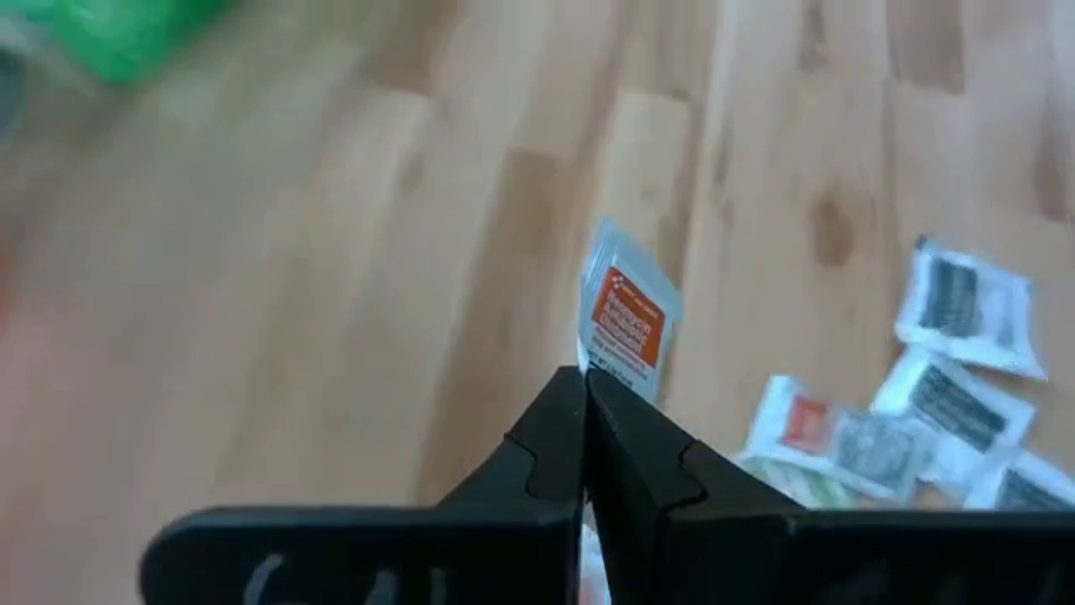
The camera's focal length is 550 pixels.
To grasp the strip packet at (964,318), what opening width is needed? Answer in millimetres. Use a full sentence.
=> Edge to edge, the strip packet at (964,318) spans 58 millimetres.
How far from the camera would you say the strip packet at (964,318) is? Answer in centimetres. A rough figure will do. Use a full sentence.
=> The estimated depth of the strip packet at (964,318) from the camera is 23 centimetres.
